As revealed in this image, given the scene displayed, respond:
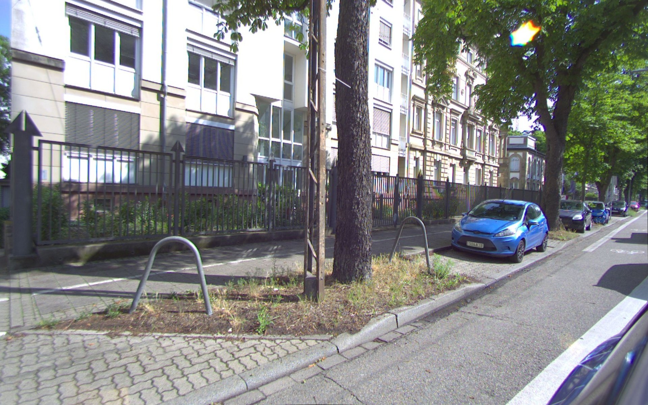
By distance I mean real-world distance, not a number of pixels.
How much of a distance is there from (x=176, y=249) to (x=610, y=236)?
55.5 feet

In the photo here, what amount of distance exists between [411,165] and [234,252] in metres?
20.0

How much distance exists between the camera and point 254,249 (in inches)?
300

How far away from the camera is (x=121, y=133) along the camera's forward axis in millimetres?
11613

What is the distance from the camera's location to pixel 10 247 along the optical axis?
5520 mm

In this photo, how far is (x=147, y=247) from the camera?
6.68 m

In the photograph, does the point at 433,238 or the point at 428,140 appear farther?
the point at 428,140

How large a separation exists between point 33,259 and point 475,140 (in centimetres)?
3387

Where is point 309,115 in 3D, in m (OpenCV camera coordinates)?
(-0.12, -1.00, 4.19)

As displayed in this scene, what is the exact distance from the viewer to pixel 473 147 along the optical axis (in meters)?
31.6

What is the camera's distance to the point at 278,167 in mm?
17002

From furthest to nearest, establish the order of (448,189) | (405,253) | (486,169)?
1. (486,169)
2. (448,189)
3. (405,253)

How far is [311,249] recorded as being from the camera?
7.77 m

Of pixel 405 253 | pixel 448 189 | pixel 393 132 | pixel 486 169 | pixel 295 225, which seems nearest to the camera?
pixel 405 253

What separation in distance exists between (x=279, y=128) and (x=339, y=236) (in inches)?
508

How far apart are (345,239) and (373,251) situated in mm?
3160

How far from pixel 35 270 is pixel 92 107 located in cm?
755

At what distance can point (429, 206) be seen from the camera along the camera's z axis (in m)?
15.4

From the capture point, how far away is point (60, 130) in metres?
10.4

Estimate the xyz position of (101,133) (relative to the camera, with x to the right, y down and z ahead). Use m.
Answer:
(-7.31, -2.10, 11.20)

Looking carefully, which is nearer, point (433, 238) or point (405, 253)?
point (405, 253)

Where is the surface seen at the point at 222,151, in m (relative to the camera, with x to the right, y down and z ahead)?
(-4.16, -1.95, 14.31)

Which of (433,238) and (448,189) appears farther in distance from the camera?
(448,189)
